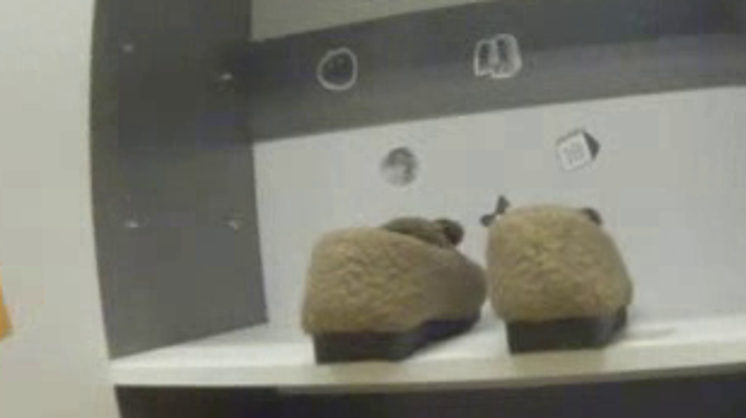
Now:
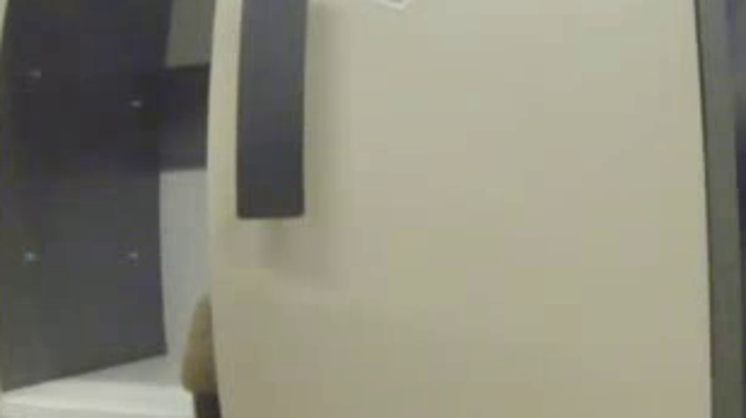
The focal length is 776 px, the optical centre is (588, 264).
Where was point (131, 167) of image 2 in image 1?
[225, 137]
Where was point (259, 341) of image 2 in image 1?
moved
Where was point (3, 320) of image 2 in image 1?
[109, 287]
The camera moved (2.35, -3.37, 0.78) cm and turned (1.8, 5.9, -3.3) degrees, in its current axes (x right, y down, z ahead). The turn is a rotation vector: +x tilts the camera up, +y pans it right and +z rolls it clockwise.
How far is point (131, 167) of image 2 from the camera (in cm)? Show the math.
Match in image 1: (225, 137)
Lens distortion: too large to triangulate
Depth by eye ≈ 63.9 cm
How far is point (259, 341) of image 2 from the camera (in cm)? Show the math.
Match in image 1: it moved, so can't triangulate
Depth by eye ≈ 33.2 cm
